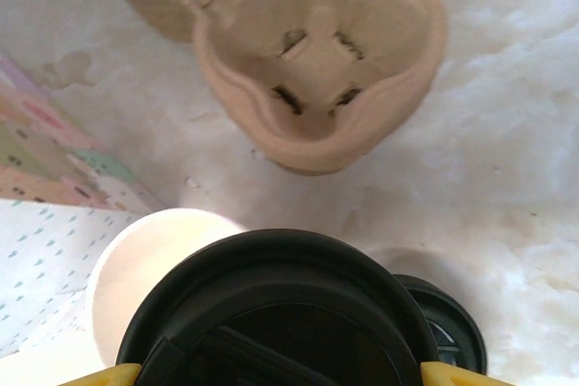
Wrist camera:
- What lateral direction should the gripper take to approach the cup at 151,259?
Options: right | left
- left
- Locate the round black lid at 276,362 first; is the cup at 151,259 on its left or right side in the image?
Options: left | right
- left
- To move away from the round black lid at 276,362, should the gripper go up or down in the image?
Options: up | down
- down
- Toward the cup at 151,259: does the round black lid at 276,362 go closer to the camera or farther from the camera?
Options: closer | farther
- farther
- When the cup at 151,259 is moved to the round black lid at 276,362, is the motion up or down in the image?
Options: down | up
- down
